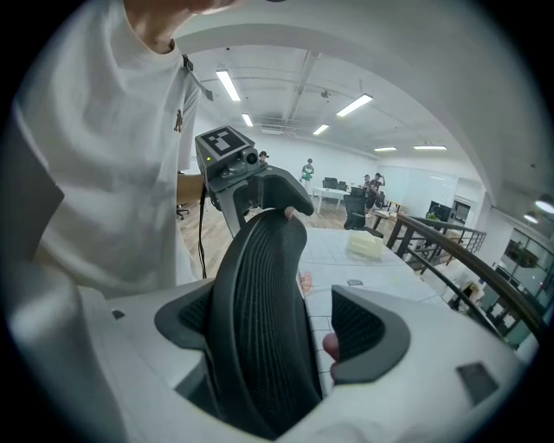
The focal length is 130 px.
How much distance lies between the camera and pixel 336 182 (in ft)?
17.695

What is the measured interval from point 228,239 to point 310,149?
489.1 cm

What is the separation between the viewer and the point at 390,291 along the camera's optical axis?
1.543ft

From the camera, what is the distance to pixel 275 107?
360.5cm

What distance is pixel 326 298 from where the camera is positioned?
45.2 centimetres

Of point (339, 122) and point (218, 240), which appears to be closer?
point (218, 240)

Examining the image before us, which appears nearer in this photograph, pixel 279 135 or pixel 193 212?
pixel 193 212

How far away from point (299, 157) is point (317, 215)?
2880mm

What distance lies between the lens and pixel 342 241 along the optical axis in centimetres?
89.0

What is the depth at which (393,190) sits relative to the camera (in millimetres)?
4390

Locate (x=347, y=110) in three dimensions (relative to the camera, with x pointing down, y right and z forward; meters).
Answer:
(-2.318, 1.520, 2.121)

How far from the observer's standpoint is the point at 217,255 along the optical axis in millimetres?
1689

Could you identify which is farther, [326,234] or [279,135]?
[279,135]

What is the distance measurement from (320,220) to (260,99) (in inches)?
154.98

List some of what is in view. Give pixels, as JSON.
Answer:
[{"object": "office chair", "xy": [259, 321]}]

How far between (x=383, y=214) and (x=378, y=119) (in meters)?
3.731

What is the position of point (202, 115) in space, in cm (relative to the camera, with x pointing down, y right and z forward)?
(-326.1, -233.7, 317.6)

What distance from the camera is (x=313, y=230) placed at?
1.023 metres
